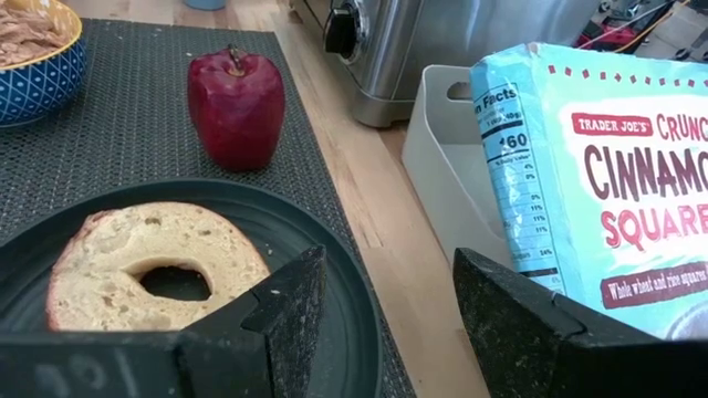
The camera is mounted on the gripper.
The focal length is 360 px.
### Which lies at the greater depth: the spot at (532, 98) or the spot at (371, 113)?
the spot at (371, 113)

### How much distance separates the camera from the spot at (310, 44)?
0.438 m

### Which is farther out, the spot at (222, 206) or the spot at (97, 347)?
the spot at (222, 206)

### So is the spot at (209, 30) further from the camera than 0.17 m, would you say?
yep

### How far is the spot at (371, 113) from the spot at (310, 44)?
0.167 m

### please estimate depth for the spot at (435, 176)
0.272 m

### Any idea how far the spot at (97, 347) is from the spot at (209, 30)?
0.455 m

